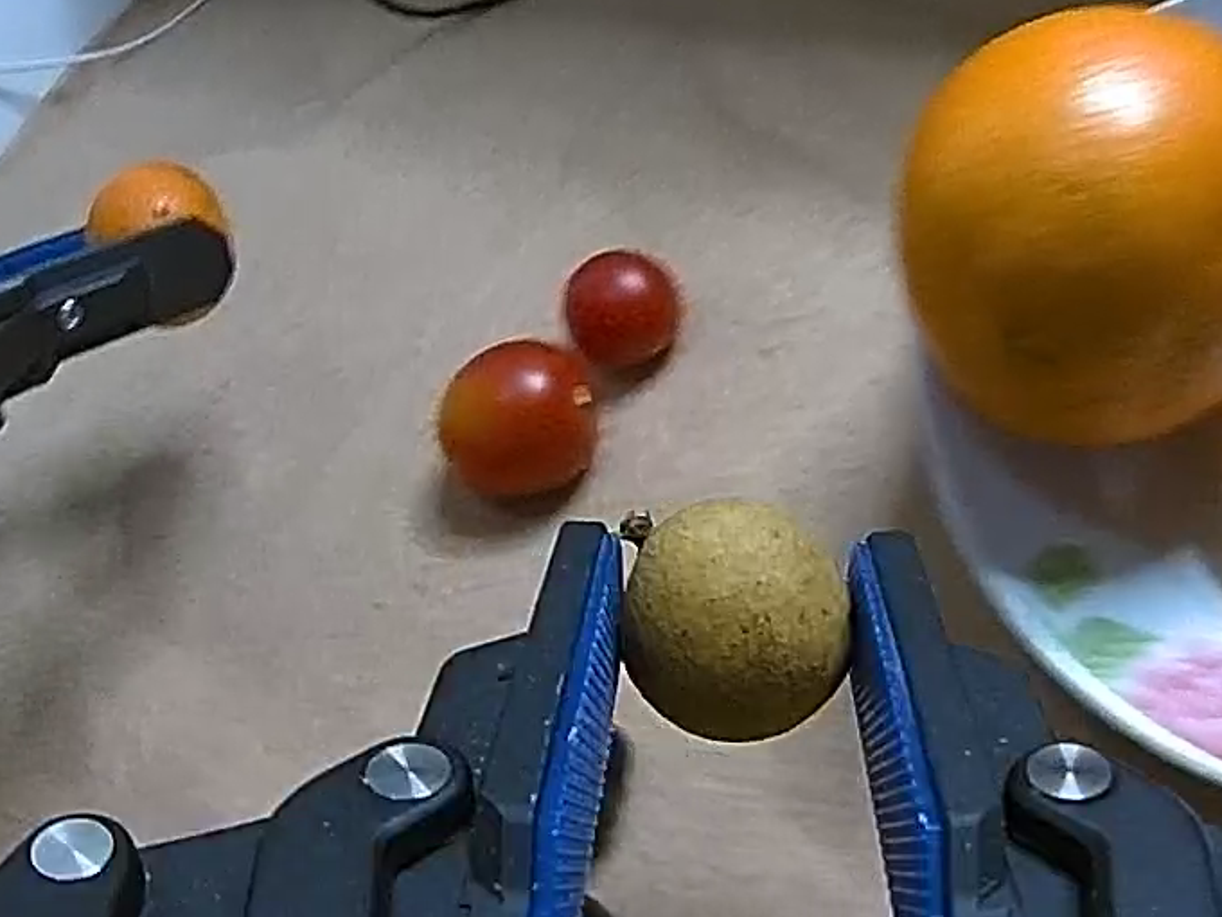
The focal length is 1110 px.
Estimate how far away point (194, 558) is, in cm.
23.7
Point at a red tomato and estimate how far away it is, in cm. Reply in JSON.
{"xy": [518, 407], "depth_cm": 21.0}
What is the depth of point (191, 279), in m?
0.201
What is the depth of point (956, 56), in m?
0.270
